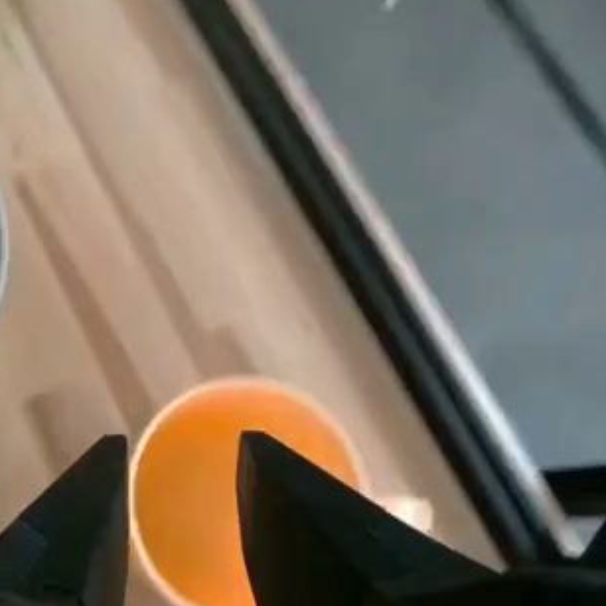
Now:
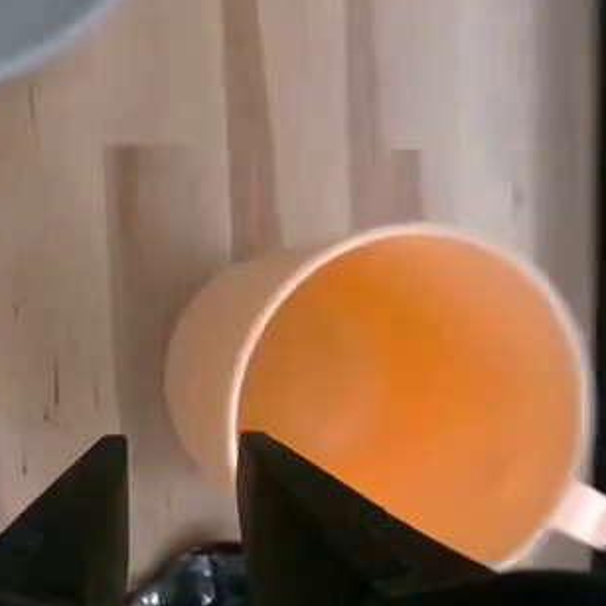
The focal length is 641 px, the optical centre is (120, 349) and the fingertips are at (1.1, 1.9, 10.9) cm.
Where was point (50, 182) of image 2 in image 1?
out of view
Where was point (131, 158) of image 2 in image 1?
[39, 404]
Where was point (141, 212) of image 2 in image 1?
[57, 431]
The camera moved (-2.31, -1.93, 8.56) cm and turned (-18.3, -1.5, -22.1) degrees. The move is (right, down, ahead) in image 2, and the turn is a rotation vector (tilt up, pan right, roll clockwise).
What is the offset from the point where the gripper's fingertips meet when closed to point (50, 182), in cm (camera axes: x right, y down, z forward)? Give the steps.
In image 1: out of view, so can't triangulate
Depth ≈ 21.3 cm
Right of the camera = (x − centre x) × depth / focal length = (50 − 120) × 21.3 / 641 = -2.3 cm
Down from the camera = (y − centre y) × depth / focal length = (182 − 349) × 21.3 / 641 = -5.5 cm
Offset = (right, down, depth) − fingertips = (-2.3, -5.5, 21.3) − (1.1, 1.9, 10.9) = (-3.4, -7.4, 10.4) cm
Would the fingertips close on that exact spot? no
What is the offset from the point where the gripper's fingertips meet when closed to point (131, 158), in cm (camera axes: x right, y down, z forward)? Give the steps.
In image 1: (39, 404)
Lens distortion: small
Corrected for the turn = (39, 404) rotated by (18.3, 1.5, 22.1) degrees = (78, 169)
Shift in x = 78 − 131 = -53 px
Pixels from centre = 78 − 120 = -42 px
Depth = (focal length × move right − pixels from centre × move ahead) / shift = (641 × (-2.31) − (-42) × 8.56) / (-53) = (-1480.71 − (-359.52)) / (-53) = -1121.19 / (-53) = 21.2 cm
Right of the camera = (x − centre x) × depth / focal length = (131 − 120) × 21.2 / 641 = 0.4 cm
Down from the camera = (y − centre y) × depth / focal length = (158 − 349) × 21.2 / 641 = -6.3 cm
Offset = (right, down, depth) − fingertips = (0.4, -6.3, 21.2) − (1.1, 1.9, 10.9) = (-0.7, -8.2, 10.3) cm
Would the fingertips close on that exact spot? no
